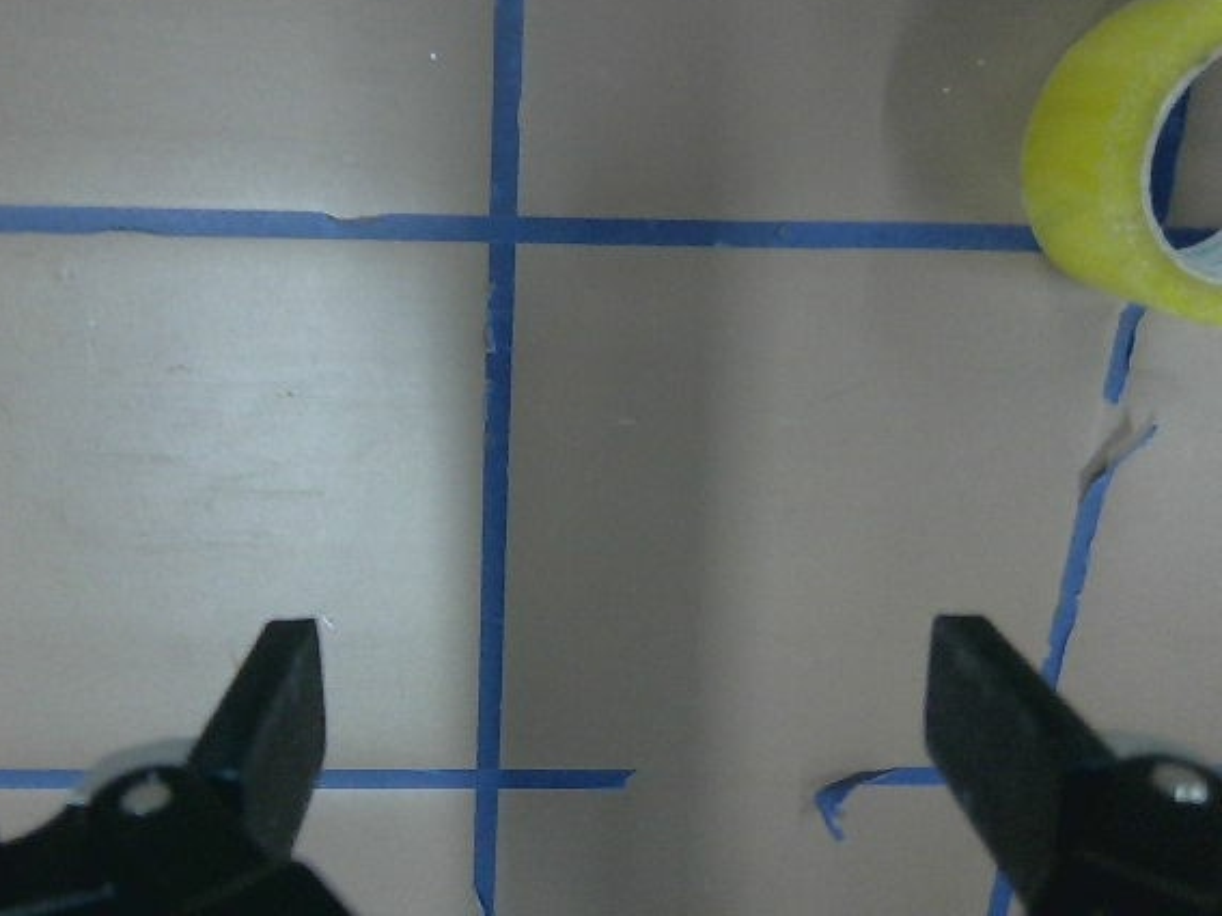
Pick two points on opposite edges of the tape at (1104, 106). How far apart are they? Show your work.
Actual size: about 9.5 cm
Edges: (1121, 9), (1121, 296)
Size in the image = 296 - 9 = 287 px
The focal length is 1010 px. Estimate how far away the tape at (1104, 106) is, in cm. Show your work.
Distance = focal length * actual size / size in the image = 1010 * 9.5 / 287 = 33.4 cm
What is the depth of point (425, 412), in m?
0.382
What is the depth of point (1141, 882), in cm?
8.0
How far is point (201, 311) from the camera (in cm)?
36.6
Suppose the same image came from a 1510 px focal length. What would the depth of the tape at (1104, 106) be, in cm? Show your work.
Distance = focal length * actual size / size in the image = 1510 * 9.5 / 287 = 50.0 cm
